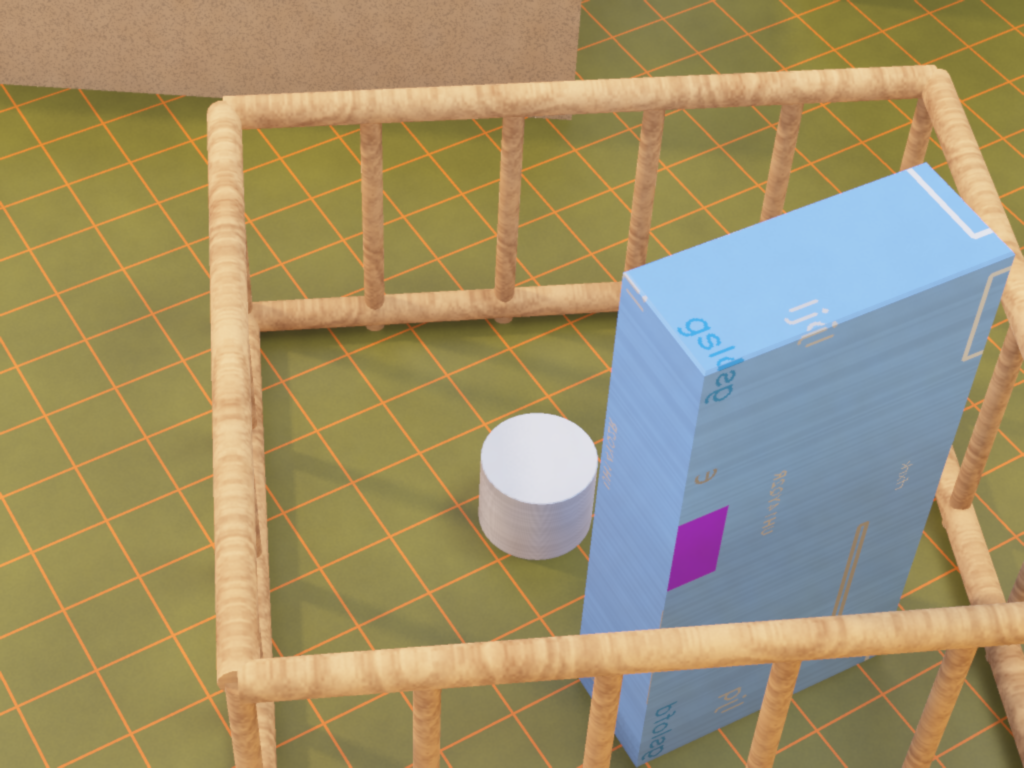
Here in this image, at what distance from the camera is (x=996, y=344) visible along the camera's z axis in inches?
28.67

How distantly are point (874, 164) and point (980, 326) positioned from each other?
29.2cm

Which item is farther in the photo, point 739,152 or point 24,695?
point 739,152

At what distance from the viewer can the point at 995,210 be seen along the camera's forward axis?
61.3 cm

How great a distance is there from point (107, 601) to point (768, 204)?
27.1cm

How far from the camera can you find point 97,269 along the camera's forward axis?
0.735 m

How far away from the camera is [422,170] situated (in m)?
0.779

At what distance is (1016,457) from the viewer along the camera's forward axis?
692mm

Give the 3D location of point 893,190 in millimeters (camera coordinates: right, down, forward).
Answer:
(101, -51, 507)

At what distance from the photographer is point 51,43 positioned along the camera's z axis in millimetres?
786

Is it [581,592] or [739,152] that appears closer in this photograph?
[581,592]

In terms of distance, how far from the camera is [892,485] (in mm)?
552

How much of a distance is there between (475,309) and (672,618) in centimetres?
20.5

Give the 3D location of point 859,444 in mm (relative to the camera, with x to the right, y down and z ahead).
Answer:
(95, 17, 525)

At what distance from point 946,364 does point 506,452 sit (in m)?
0.176

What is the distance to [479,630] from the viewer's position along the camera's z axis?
63.4 centimetres

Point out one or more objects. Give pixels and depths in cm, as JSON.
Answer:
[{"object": "cylinder", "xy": [537, 486], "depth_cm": 63.5}]
